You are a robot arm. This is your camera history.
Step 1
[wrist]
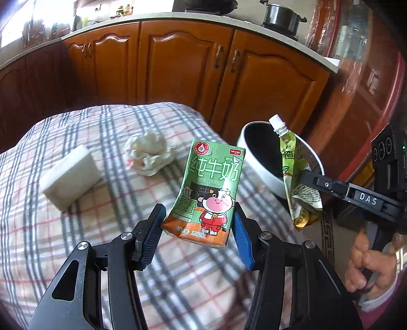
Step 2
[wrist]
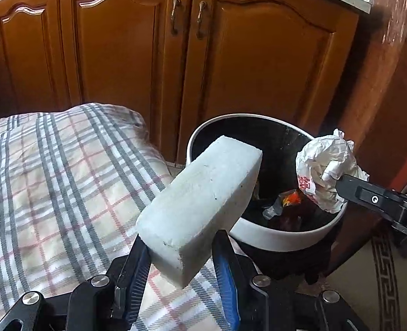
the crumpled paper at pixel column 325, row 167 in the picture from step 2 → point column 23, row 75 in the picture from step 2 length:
1.12 m
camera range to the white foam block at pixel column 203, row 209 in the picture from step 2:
0.10 m
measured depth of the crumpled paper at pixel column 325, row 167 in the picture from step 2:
0.17 m
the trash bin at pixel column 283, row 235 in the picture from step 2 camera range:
0.19 m
